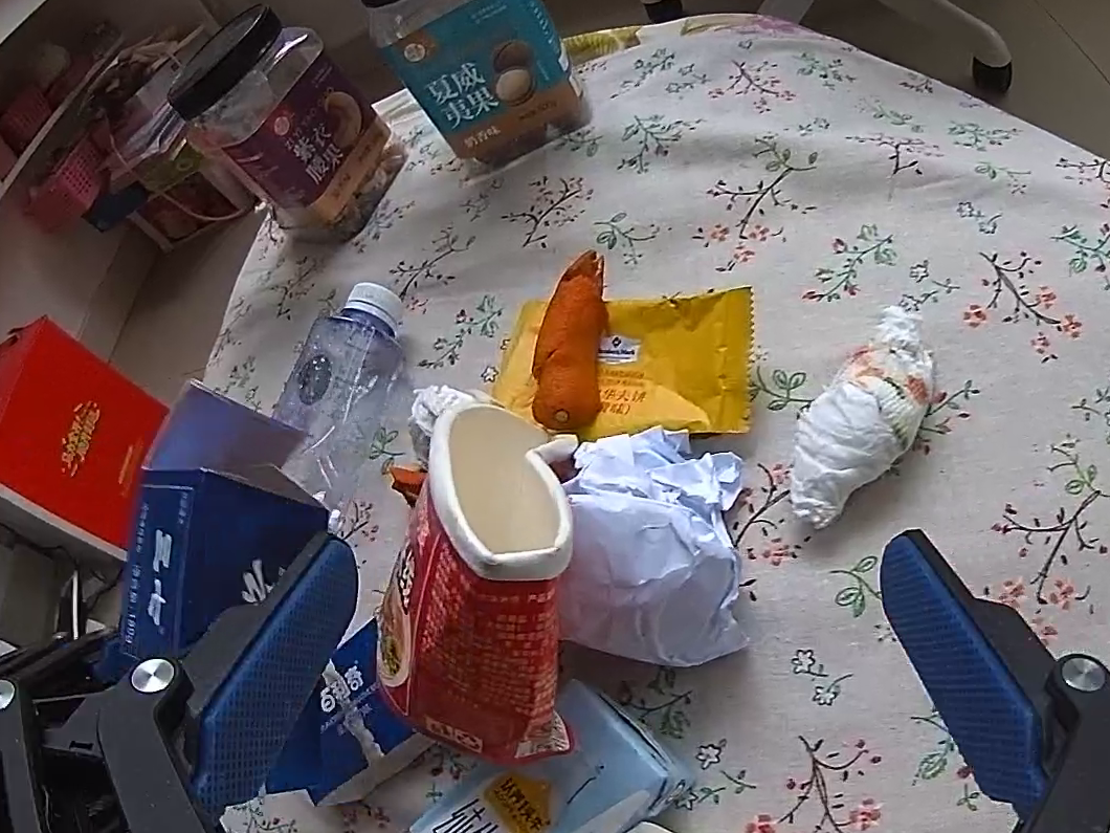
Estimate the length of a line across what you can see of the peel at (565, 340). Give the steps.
Actual size ≈ 2.9 cm
Opposite edges: (535, 338), (602, 344)
Apparent size = √((602 − 535)² + (344 − 338)²) = 67 px
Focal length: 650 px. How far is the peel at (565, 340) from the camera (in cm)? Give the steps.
Depth = focal length × actual size / apparent size = 650 × 2.9 / 67 = 28.1 cm
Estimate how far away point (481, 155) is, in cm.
39.6
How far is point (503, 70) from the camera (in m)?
0.349
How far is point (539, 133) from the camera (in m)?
0.391
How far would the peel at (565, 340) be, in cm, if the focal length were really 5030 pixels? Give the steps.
Depth = focal length × actual size / apparent size = 5030 × 2.9 / 67 = 217.7 cm
